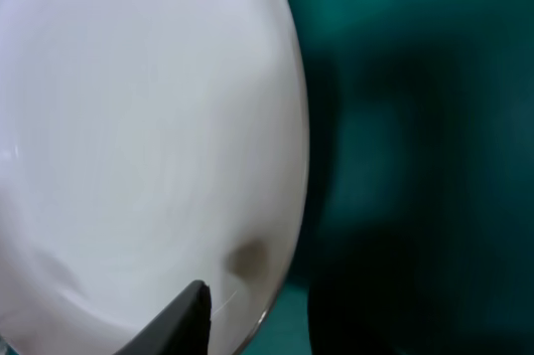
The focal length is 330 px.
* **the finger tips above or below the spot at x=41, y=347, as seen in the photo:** above
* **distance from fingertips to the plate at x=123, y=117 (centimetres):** 8
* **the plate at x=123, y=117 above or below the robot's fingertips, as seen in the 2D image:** above
